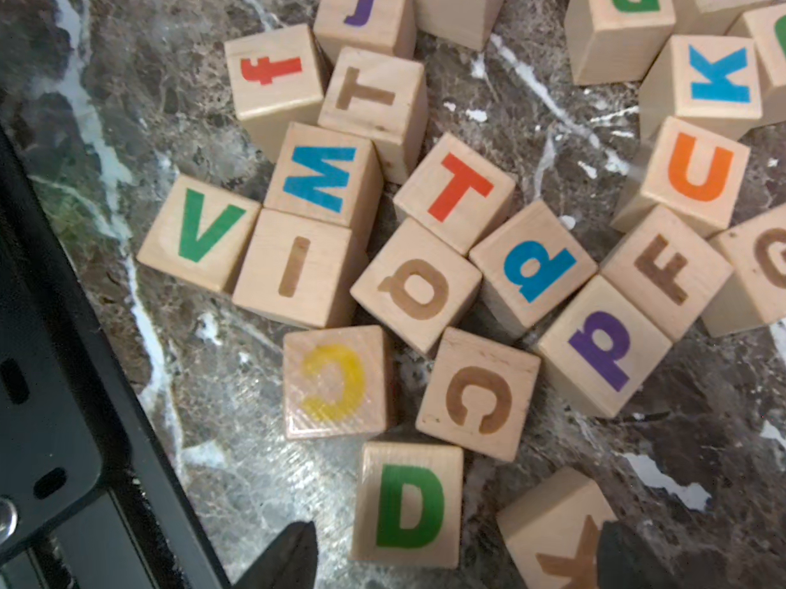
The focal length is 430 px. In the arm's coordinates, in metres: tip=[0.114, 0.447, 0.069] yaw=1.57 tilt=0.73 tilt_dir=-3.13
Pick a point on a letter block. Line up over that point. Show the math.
Letter block: pixel (785, 270)
Spot straight below the gripper: (457, 519)
Error right in the image ≈ 0.102 m
Error up in the image ≈ 0.068 m
Image right, in the arm's axes = (cos(yaw), sin(yaw)) = (cos(1.57), sin(1.57)) = (0.001, 1.000)
Image up, in the arm's axes = (-sin(yaw), cos(yaw)) = (-1.000, 0.001)
Move = error right * image right + error up * image up = 0.102 * (0.001, 1.000) + 0.068 * (-1.000, 0.001) = (-0.068, 0.102) m
New position = tip + move = (0.114, 0.447) + (-0.068, 0.102) = (0.046, 0.549) m
Length of the move = sqrt((-0.068)^2 + 0.102^2) = 0.123 m
Lined up already (within 0.02 m)? 0.123 >= 0.02, so no
